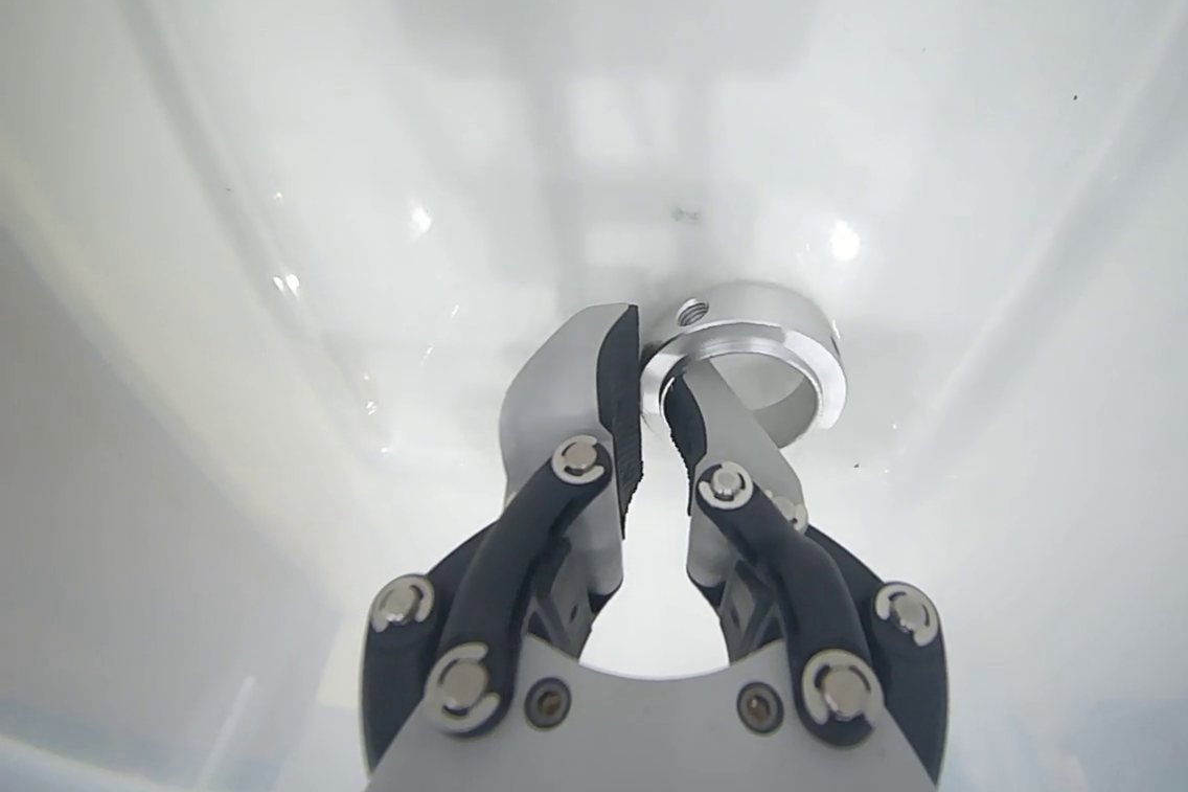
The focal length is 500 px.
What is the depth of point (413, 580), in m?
0.076
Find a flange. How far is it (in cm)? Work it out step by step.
Pixel: (774, 346)
Endpoints: (643, 351), (844, 372)
Span in the image = √((844 - 643)² + (372 - 351)²) = 202 px
Actual span ≈ 4.6 cm
Distance from the camera = focal length × actual span / span in the image = 500 × 4.6 / 202 = 11.4 cm
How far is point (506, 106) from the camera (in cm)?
8.8
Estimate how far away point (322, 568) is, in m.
0.216
